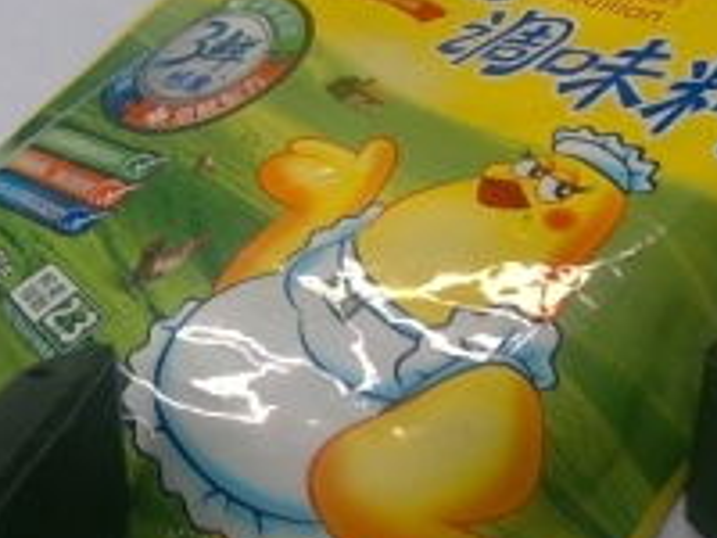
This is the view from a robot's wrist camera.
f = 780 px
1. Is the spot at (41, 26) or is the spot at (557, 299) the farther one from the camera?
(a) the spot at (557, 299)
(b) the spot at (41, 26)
(b)
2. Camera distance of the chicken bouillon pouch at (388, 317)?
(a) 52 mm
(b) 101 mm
(b)
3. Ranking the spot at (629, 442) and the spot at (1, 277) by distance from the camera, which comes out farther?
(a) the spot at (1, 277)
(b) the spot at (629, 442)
(a)
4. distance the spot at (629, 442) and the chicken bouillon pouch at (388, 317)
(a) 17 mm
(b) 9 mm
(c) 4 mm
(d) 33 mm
(d)
